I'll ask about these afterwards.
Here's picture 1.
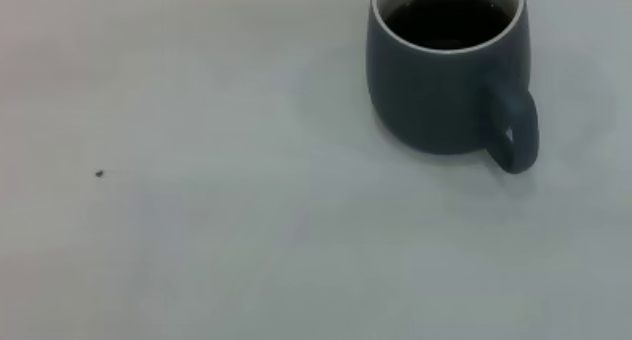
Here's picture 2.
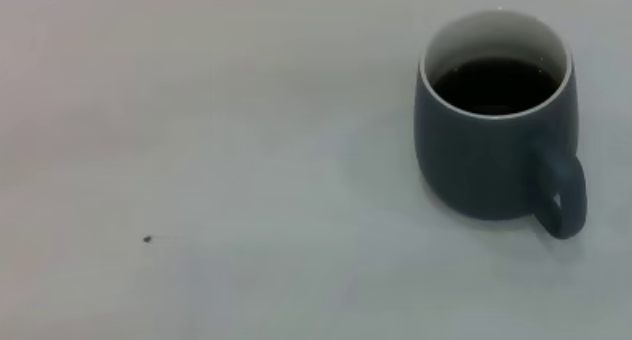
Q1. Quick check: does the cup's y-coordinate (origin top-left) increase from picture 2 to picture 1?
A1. No

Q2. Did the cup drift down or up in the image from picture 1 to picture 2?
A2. Down

